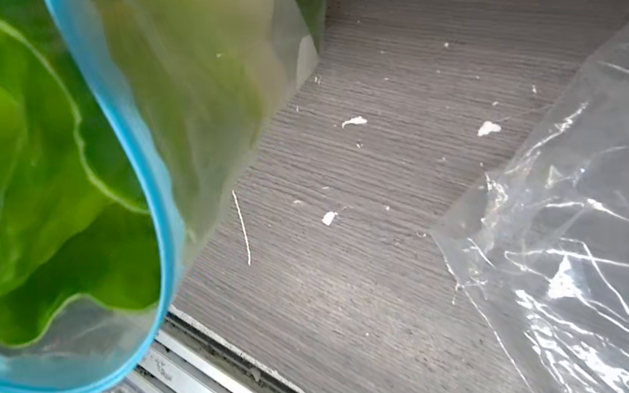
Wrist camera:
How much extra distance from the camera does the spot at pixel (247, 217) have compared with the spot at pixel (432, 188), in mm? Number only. 62
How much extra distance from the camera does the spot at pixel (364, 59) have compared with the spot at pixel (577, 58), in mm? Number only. 47
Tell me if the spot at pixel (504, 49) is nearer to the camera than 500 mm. yep
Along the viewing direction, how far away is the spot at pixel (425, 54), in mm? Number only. 288
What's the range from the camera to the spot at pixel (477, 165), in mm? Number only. 283
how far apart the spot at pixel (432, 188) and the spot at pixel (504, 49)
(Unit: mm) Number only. 79
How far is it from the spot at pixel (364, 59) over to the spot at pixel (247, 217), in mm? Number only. 134
